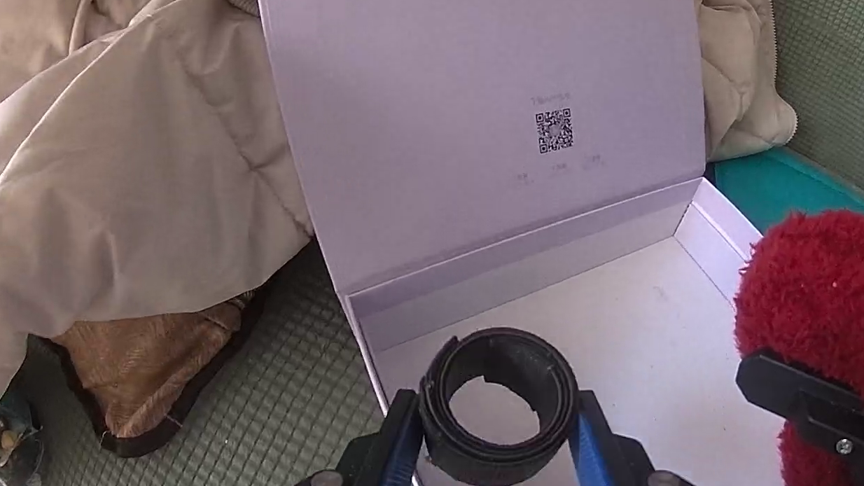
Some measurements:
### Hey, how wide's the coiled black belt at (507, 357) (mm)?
roughly 42 millimetres

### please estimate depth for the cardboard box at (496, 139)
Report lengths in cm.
roughly 18 centimetres

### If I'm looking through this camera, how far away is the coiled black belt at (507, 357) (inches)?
roughly 5 inches

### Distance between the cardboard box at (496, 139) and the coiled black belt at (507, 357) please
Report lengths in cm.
roughly 10 centimetres

